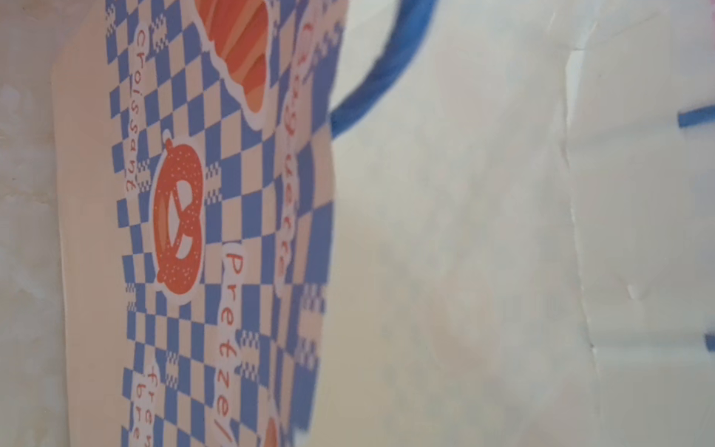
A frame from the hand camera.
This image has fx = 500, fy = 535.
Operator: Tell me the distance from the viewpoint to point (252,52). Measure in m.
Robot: 0.120
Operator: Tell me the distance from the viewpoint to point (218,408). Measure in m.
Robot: 0.125
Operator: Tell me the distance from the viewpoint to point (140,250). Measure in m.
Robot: 0.174
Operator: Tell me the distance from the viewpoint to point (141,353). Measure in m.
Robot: 0.174
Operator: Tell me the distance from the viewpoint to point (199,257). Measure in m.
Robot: 0.140
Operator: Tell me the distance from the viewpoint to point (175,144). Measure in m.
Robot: 0.152
